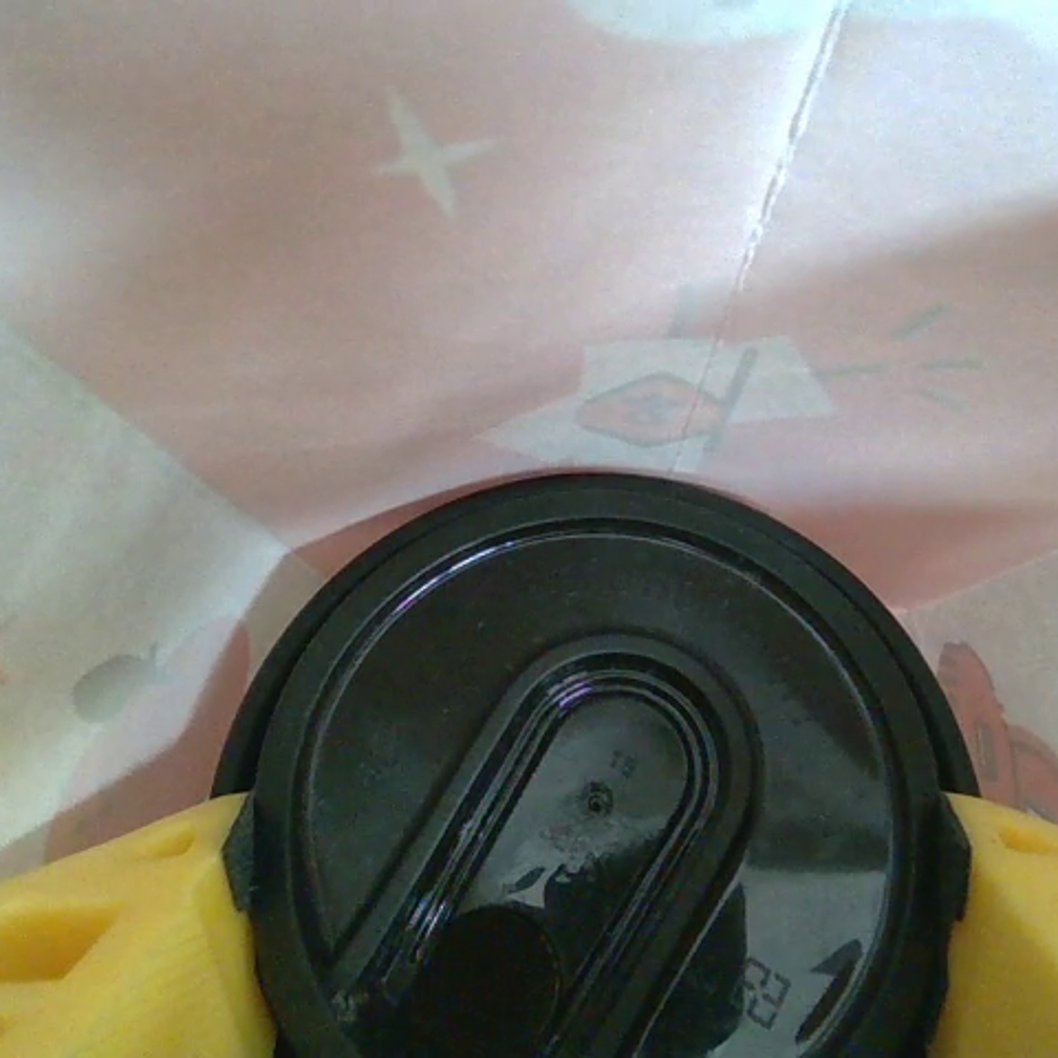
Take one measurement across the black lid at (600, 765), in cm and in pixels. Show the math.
Physical span: about 7.7 cm
Edges: (223, 765), (968, 765)
Span in pixels = 968 - 223 = 745 px
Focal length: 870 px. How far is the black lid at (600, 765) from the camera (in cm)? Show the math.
Depth = focal length * physical span / span in pixels = 870 * 7.7 / 745 = 9.0 cm
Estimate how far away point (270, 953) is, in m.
0.078
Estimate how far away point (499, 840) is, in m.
0.086
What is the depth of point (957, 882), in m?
0.080
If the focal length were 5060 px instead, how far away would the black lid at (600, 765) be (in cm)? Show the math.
Depth = focal length * physical span / span in pixels = 5060 * 7.7 / 745 = 52.3 cm
